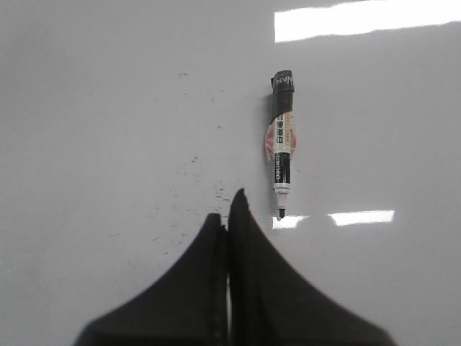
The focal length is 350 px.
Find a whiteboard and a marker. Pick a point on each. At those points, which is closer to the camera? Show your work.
Whiteboard: at (109, 144), depth ≈ 35.5 cm
Marker: at (281, 144), depth ≈ 31.9 cm
Comparison: 31.9 < 35.5
Closer to the camera: marker
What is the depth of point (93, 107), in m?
0.366
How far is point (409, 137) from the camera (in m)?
0.340
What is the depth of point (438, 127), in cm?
34.1
